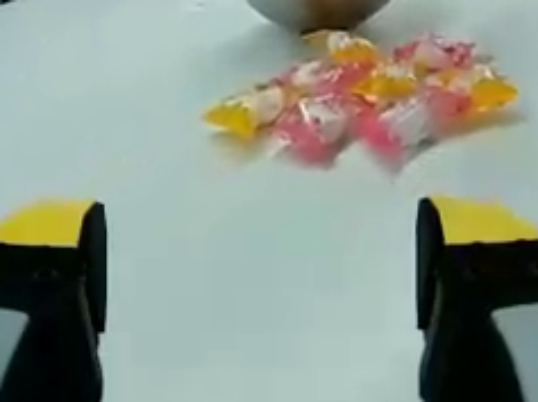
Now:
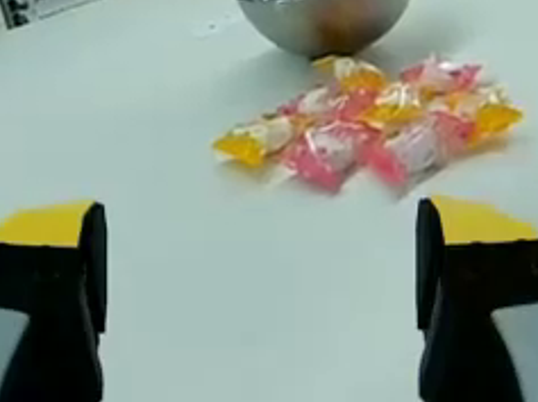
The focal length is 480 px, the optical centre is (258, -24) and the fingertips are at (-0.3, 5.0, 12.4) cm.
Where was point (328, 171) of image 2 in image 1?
[321, 142]
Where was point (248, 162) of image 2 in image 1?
[240, 133]
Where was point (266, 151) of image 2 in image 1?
[259, 122]
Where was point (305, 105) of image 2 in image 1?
[298, 77]
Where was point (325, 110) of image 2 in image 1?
[318, 82]
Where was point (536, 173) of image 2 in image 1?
[533, 150]
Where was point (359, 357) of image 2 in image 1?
[353, 330]
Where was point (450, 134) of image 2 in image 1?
[445, 109]
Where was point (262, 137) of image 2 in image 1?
[254, 107]
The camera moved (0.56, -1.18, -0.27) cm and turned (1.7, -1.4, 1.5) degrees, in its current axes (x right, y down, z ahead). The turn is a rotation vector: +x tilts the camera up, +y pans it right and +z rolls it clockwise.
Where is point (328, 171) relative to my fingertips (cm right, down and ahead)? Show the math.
In image 1: (321, 142)
Lens distortion: too large to triangulate
Depth ≈ 28.8 cm
Right of the camera ≈ 4.5 cm
Down from the camera ≈ 12.6 cm
From the fingertips = (right, down, depth) − fingertips = (4.5, 12.6, 28.8) − (-0.3, 5.0, 12.4) = (4.8, 7.6, 16.4) cm
Between the fingers? no
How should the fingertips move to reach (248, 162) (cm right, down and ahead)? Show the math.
In image 1: (240, 133)
Lens distortion: too large to triangulate
Depth ≈ 31.9 cm
Right of the camera ≈ -0.7 cm
Down from the camera ≈ 13.1 cm
From the fingertips = (right, down, depth) − fingertips = (-0.7, 13.1, 31.9) − (-0.3, 5.0, 12.4) = (-0.4, 8.1, 19.5) cm
Between the fingers? no
